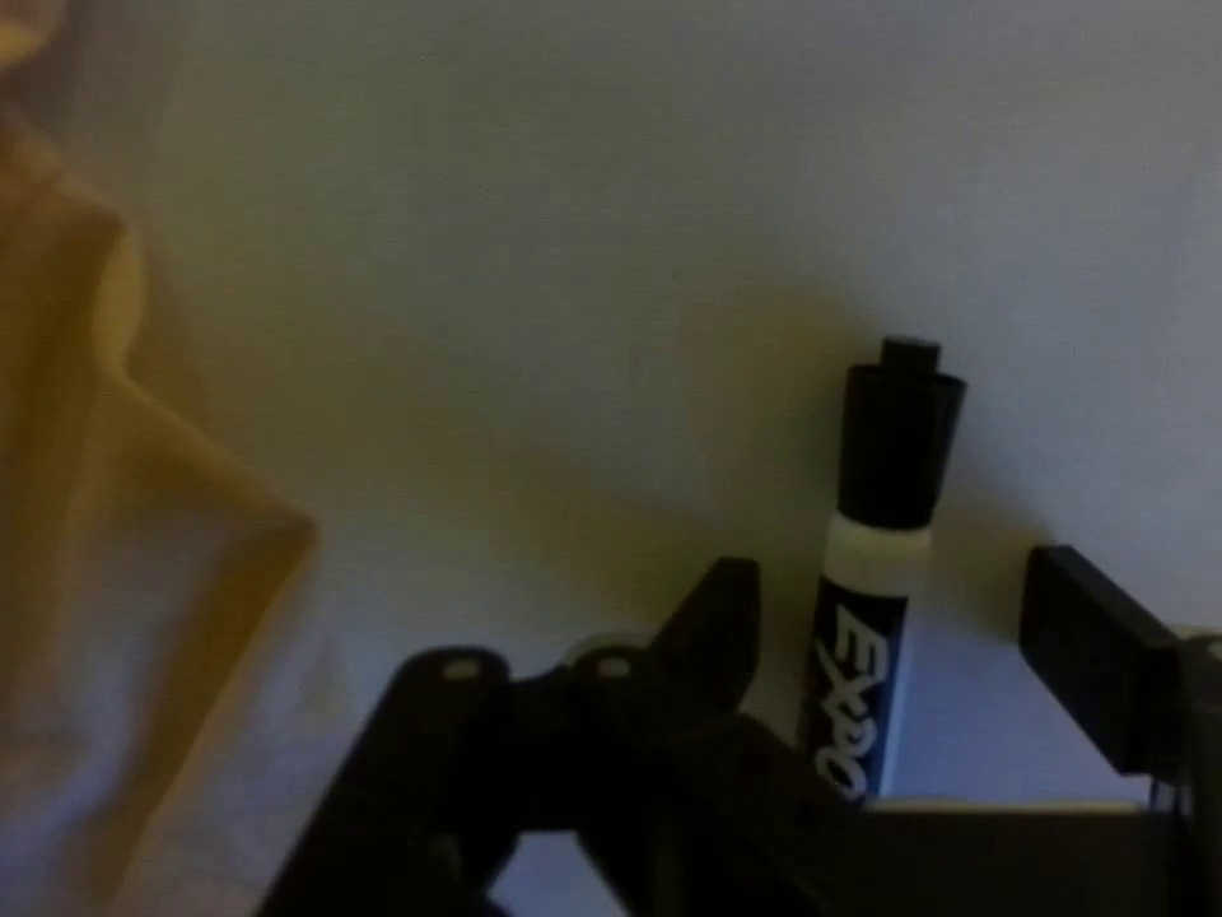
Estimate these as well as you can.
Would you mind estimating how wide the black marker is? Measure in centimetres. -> 1.6
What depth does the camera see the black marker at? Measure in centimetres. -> 13.9
